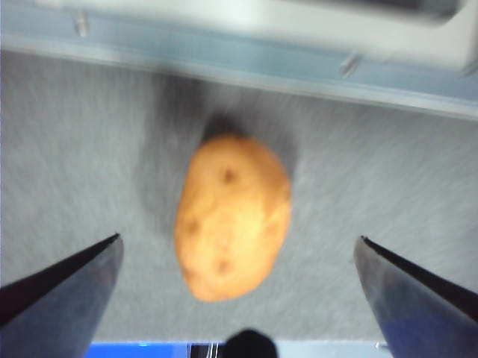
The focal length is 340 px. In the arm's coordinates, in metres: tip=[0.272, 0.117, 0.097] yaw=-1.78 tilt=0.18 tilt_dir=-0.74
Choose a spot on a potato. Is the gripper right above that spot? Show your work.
Potato: pixel (232, 215)
Where the gripper would land: (238, 217)
Gap right in the picture: about -0.002 m
Gap up in the picture: about 0.001 m
Picture right, in the arm's axes = (cos(yaw), sin(yaw)) = (cos(-1.78), sin(-1.78)) = (-0.208, -0.978)
Picture up, in the arm's axes = (-sin(yaw), cos(yaw)) = (0.978, -0.208)
Move = gap right * picture right + gap up * picture up = -0.002 * (-0.208, -0.978) + 0.001 * (0.978, -0.208) = (0.001, 0.002) m
New position = tip + move = (0.272, 0.117) + (0.001, 0.002) = (0.273, 0.119) m
Length of the move = sqrt(0.001^2 + 0.002^2) = 0.002 m
Lined up (within 0.02 m)? 0.002 < 0.02, so yes
